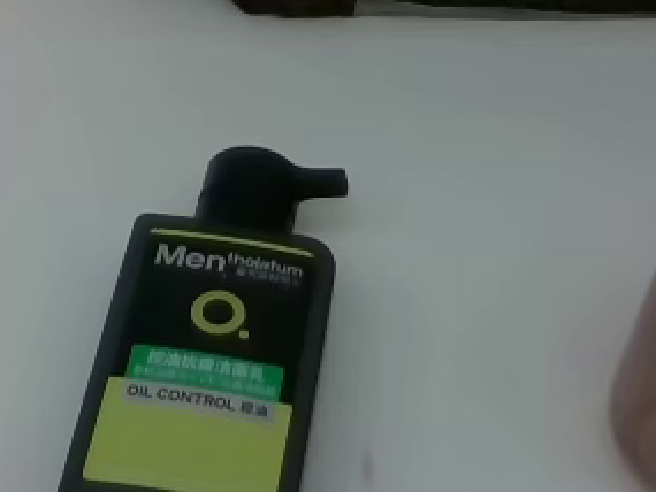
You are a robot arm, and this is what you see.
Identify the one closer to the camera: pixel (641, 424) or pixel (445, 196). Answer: Pixel (641, 424).
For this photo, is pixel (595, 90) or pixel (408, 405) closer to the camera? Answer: Pixel (408, 405).
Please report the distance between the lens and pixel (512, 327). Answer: Approx. 45.1 centimetres.
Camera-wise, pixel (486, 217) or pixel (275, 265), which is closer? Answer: Pixel (275, 265).
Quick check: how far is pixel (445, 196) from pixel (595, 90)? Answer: Approx. 8.0 centimetres.
